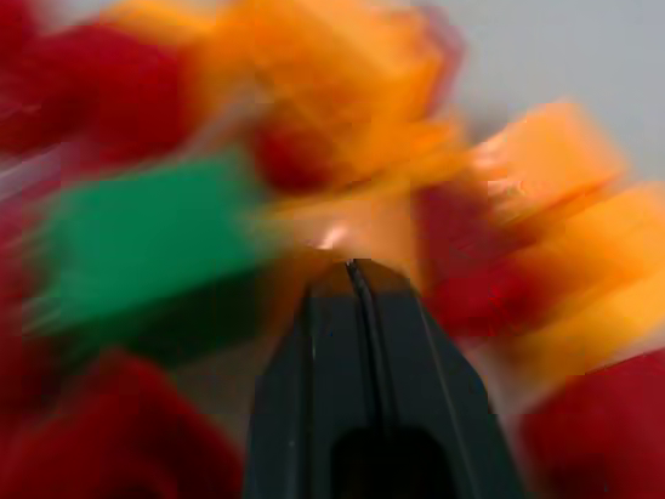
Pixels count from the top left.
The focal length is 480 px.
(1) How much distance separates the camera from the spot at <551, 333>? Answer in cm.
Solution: 11.3 centimeters
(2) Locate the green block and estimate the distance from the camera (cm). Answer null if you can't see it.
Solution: <145, 251>, 8.5 centimeters
